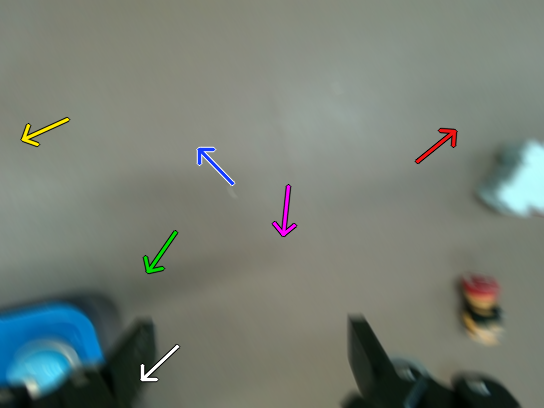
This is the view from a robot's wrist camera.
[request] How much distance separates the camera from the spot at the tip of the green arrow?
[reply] 0.379 metres or so.
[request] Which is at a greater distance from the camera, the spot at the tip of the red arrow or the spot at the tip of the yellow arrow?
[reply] The spot at the tip of the red arrow.
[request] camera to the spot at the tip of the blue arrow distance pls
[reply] I'd say 0.367 metres.
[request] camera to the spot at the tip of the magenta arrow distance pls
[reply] I'd estimate 0.391 metres.
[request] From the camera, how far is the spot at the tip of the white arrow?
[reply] Looks like 0.133 metres.
